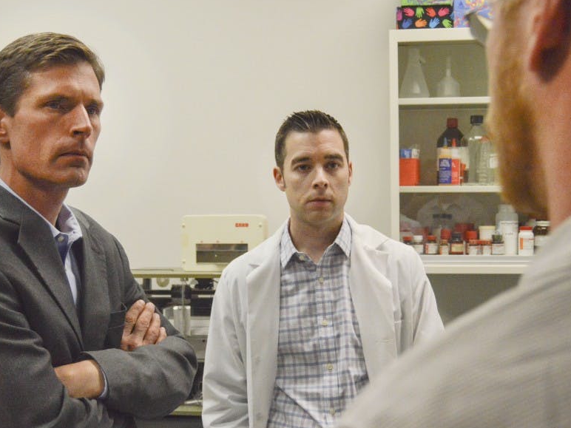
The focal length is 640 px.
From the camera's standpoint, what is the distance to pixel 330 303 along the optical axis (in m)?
1.94

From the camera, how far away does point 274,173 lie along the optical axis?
2274 mm

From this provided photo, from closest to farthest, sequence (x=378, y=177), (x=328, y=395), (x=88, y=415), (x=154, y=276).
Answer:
(x=88, y=415), (x=328, y=395), (x=154, y=276), (x=378, y=177)

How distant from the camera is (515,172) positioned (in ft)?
1.71

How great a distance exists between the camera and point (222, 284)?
2078 mm

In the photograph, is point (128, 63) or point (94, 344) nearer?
point (94, 344)

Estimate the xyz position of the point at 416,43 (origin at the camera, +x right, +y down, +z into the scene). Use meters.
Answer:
(0.55, -0.72, 2.72)

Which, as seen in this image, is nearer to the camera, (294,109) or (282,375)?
(282,375)

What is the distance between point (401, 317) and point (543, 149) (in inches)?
60.0

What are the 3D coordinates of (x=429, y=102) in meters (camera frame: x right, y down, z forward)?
(0.61, -0.47, 2.71)

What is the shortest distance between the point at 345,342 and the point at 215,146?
1.54 metres

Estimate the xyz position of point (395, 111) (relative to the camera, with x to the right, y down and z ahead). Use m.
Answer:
(0.46, -0.42, 2.66)

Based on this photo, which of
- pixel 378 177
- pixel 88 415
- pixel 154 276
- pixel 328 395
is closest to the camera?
pixel 88 415

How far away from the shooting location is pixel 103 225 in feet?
10.5

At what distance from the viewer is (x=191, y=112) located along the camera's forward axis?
10.3 feet

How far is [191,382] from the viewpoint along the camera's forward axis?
1520 millimetres

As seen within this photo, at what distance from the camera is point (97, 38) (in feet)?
10.4

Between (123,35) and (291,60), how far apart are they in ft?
2.78

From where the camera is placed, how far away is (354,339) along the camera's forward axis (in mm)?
1876

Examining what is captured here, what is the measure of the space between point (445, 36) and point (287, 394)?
1613 millimetres

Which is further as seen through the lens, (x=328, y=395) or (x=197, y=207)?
(x=197, y=207)

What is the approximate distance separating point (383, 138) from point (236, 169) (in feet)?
2.38

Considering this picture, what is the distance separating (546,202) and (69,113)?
1.11 metres
